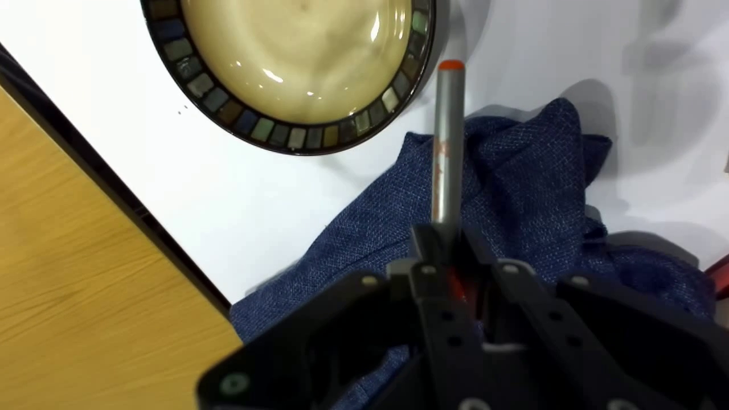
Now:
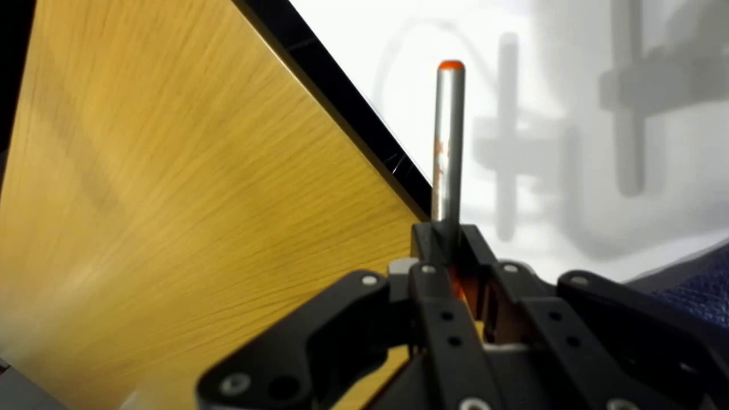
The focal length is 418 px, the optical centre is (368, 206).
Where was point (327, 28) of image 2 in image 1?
[74, 111]
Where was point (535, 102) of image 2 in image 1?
[207, 172]
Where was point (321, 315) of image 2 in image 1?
on the gripper
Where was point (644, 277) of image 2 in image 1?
[284, 273]
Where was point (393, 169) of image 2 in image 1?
[129, 203]
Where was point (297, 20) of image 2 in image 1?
[51, 102]
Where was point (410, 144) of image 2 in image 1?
[139, 188]
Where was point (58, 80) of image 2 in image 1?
out of view
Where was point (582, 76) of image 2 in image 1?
[226, 161]
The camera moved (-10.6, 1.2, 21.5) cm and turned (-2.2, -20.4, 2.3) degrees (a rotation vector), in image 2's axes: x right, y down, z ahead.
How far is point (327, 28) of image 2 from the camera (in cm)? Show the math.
Same point in image 1: (74, 111)
Lens distortion: small
Without the rotation = (74, 111) rotated by (2.2, 20.4, -2.3) degrees = (254, 118)
Disparity in y = 118 - 28 = 90 px
Pixels from centre = 118 - 206 = -88 px
Depth = (focal length × move down - pixels from centre × move ahead) / disparity = (418 × 1.2 - (-88) × 21.5) / 90 = (501.6 - (-1892)) / 90 = 2393.6 / 90 = 26.6 cm
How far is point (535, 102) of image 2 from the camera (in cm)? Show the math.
Same point in image 1: (207, 172)
Lens distortion: small
Without the rotation = (207, 172) rotated by (2.2, 20.4, -2.3) degrees = (361, 162)
Disparity in x = 361 - 535 = -174 px
Pixels from centre = 361 - 368 = -7 px
Depth = (focal length × move right - pixels from centre × move ahead) / disparity = (418 × (-10.6) - (-7) × 21.5) / (-174) = (-4430.8 - (-150.5)) / (-174) = -4280.3 / (-174) = 24.6 cm
